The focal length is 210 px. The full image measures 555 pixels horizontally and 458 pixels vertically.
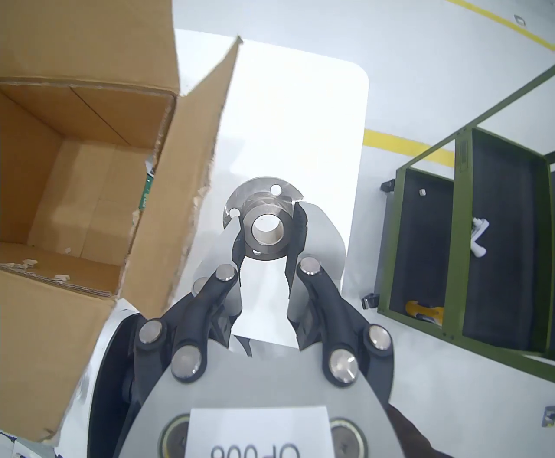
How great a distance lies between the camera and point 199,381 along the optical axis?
0.056m

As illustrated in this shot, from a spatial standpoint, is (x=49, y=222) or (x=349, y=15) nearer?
(x=49, y=222)

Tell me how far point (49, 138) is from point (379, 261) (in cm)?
119.8

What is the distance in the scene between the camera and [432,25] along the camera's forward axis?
130.2 centimetres

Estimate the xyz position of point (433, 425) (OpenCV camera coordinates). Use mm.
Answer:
(785, 945, 871)

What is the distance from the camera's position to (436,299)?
85.6 centimetres

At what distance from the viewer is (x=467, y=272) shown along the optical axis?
1.749ft

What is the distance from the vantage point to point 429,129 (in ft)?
3.794

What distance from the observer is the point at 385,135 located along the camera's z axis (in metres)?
1.124

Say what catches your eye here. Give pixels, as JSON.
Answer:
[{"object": "short hub", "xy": [264, 217]}]

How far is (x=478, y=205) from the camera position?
59.6cm

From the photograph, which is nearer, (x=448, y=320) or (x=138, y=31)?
(x=138, y=31)

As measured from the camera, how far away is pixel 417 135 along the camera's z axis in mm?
1143

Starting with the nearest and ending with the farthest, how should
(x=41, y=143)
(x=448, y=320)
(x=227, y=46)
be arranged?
1. (x=41, y=143)
2. (x=227, y=46)
3. (x=448, y=320)

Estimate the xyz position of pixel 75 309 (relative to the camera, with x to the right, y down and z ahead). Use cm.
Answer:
(-18.2, 8.0, 18.9)

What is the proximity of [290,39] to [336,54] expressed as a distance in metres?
0.296

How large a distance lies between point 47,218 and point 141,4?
0.392 meters

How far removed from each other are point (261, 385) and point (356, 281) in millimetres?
1064
